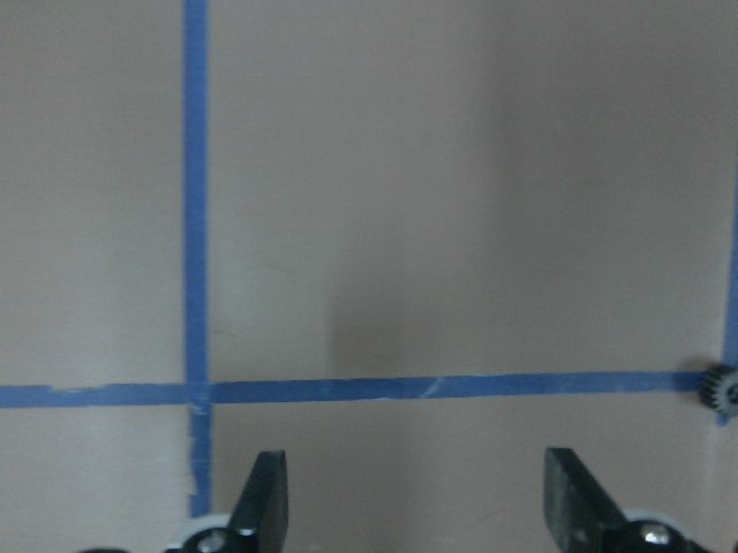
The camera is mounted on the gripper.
### Along the gripper's axis, how far is the small dark toothed bearing gear ahead of the jaws? Report lengths in m. Format: JSON
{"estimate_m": 0.090}

### How far sideways must you move the gripper to be aligned with the small dark toothed bearing gear? Report lengths in m. Format: JSON Count right as positive.
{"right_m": 0.149}

